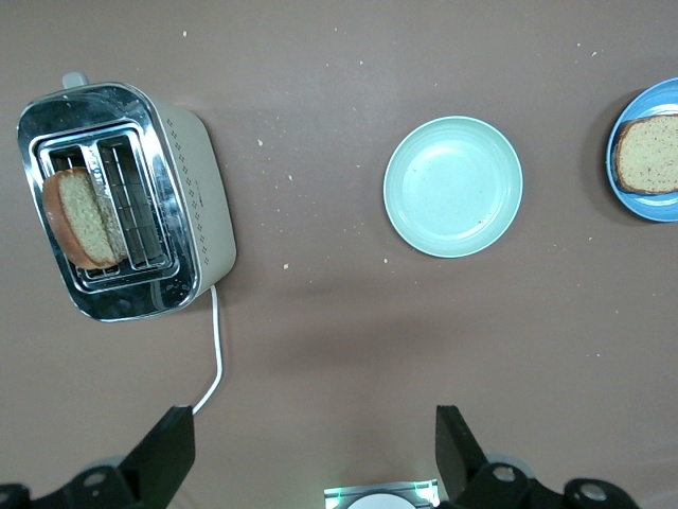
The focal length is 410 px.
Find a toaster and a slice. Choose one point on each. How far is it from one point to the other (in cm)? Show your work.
Toaster: at (144, 151), depth ≈ 41.8 cm
Slice: at (86, 230), depth ≈ 40.5 cm
Offset in the image plane ≈ 9.7 cm
Depth offset = 41.8 - 40.5 = 1.3 cm
Total distance = √(offset in the image plane² + depth offset²) = √(9.7² + 1.3²) = 9.8 cm
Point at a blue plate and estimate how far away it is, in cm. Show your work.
Position in the image: (452, 180)
Edges: (452, 117), (452, 257)
Apparent size = 257 - 117 = 140 px
Real size ≈ 19.8 cm
Depth = focal length · real size / apparent size = 410 · 19.8 / 140 = 58.0 cm
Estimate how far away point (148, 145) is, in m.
0.418
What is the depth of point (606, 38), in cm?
56.4
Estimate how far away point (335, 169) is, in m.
0.599
